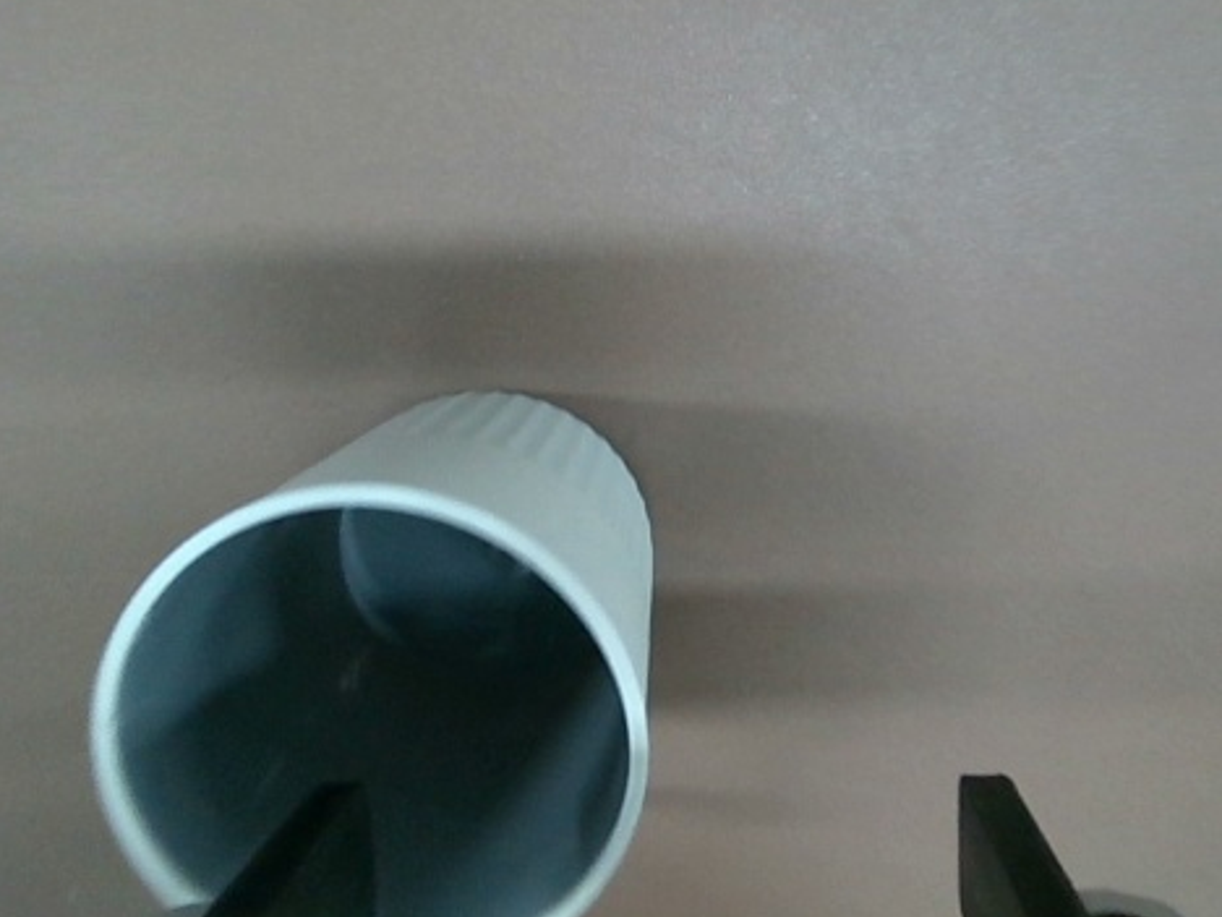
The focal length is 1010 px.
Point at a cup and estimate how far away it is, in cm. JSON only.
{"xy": [416, 623], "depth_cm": 24.2}
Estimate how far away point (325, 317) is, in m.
0.232
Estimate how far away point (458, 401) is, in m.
0.229
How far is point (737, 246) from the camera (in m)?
0.231
